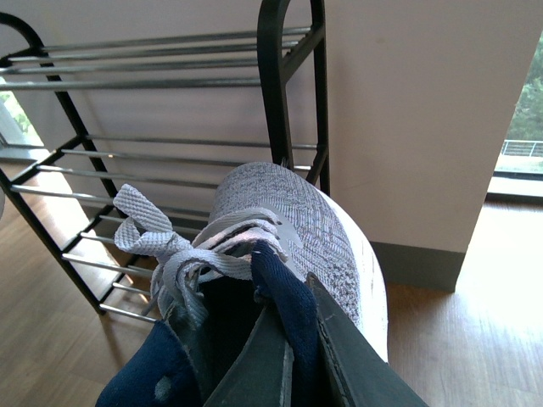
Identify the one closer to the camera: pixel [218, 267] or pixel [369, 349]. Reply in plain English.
That would be pixel [369, 349].
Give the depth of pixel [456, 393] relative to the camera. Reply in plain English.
It's roughly 0.578 meters from the lens.
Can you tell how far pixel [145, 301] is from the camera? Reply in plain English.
I'd estimate 0.826 meters.
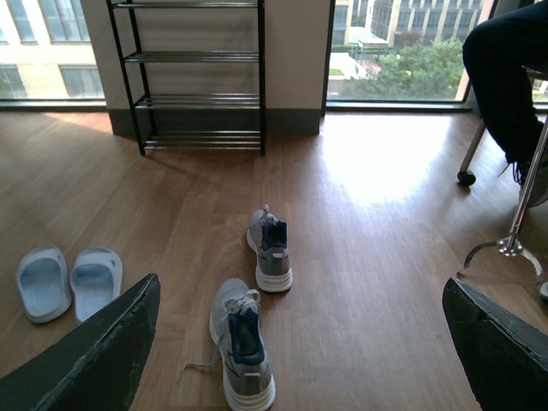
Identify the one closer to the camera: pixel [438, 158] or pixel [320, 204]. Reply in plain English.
That would be pixel [320, 204].
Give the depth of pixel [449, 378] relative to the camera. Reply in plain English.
It's roughly 0.626 meters from the lens.
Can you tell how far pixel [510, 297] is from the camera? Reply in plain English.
I'd estimate 0.793 meters.
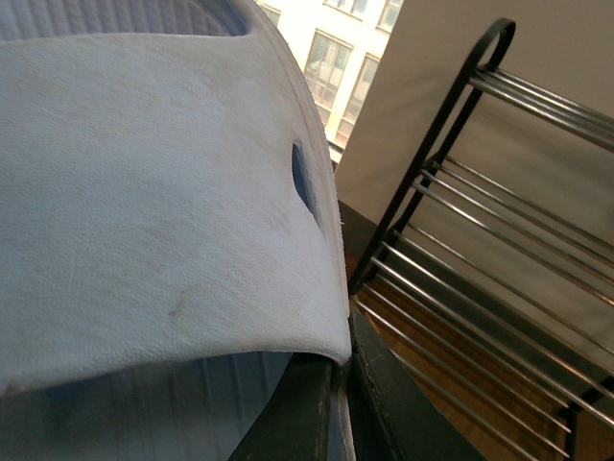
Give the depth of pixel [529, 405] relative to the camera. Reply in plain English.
It's roughly 0.593 meters from the lens.
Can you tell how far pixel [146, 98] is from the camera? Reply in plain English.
I'd estimate 0.071 meters.
